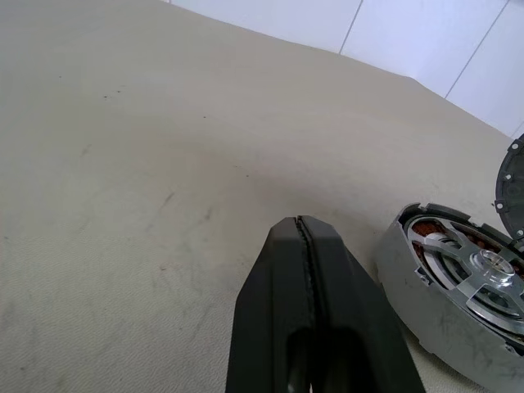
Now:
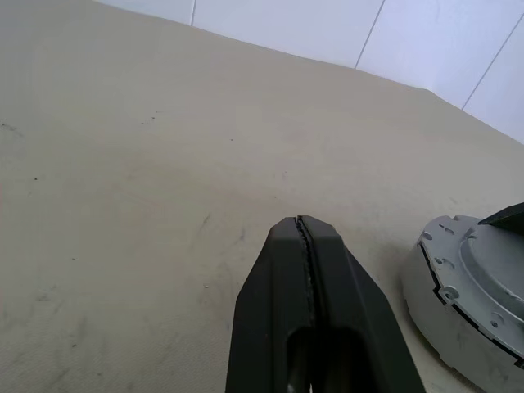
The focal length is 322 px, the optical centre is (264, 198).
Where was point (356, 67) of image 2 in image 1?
[340, 52]
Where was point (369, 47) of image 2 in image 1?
[353, 33]
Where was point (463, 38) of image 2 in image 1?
[446, 26]
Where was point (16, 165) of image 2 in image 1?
out of view
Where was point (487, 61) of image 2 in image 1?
[470, 50]
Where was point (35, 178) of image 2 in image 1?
out of view
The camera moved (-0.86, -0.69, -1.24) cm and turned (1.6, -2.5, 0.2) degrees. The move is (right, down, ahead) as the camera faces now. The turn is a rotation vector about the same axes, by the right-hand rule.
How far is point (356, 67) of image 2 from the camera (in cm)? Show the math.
In image 1: (340, 52)
Lens distortion: small
Corrected for the turn = (340, 52) rotated by (-1.6, 2.5, -0.2) degrees = (353, 61)
Parallax in y = 61 - 67 = -6 px, too small to triangulate
Depth ≈ 67.2 cm
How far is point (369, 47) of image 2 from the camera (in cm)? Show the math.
In image 1: (353, 33)
Lens distortion: small
Corrected for the turn = (353, 33) rotated by (-1.6, 2.5, -0.2) degrees = (366, 42)
Parallax in y = 42 - 47 = -5 px, too small to triangulate
Depth ≈ 65.4 cm
